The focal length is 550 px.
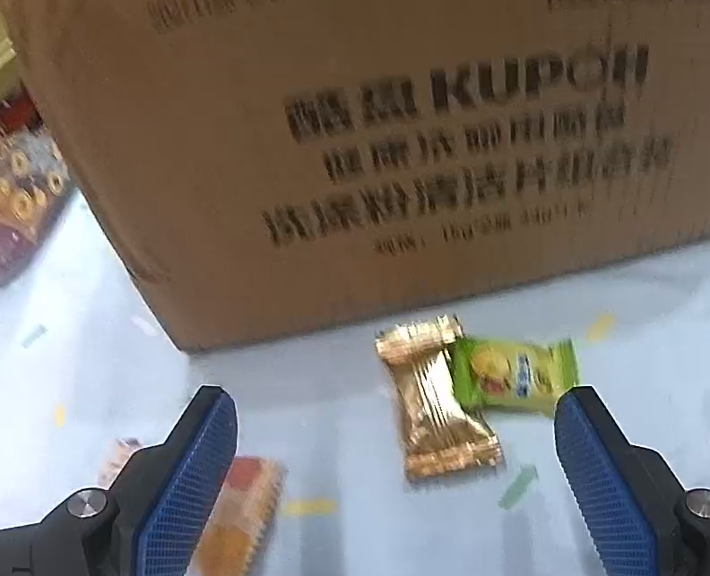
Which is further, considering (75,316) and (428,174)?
(75,316)

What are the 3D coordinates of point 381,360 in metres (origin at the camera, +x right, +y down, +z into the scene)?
(0.009, 0.025, 0.190)

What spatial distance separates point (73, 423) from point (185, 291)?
0.080 metres

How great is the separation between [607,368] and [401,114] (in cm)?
10.7

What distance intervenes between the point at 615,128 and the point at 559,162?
21 millimetres

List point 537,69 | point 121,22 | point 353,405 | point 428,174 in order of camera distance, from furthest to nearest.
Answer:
point 353,405, point 428,174, point 537,69, point 121,22

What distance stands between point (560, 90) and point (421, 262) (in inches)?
2.85

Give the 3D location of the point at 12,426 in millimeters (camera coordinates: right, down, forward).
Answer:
(-148, 62, 200)

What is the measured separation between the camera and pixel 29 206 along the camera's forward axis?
0.277 meters

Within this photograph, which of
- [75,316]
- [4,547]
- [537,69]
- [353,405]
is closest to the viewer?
[4,547]

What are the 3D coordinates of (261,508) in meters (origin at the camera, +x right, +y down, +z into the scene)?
(-0.029, 0.066, 0.154)

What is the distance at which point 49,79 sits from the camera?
11.9 centimetres

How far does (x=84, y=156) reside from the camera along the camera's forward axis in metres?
0.137

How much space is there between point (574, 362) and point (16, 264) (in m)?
0.285

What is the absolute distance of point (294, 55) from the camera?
124 millimetres

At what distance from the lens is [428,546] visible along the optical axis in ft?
0.474

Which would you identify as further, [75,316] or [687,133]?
[75,316]

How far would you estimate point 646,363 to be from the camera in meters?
0.167

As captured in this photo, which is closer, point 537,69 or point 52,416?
point 537,69

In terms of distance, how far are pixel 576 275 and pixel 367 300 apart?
0.081 metres

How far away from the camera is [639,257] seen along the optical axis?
0.646ft

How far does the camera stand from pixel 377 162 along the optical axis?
0.150m

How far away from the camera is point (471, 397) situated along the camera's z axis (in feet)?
0.526
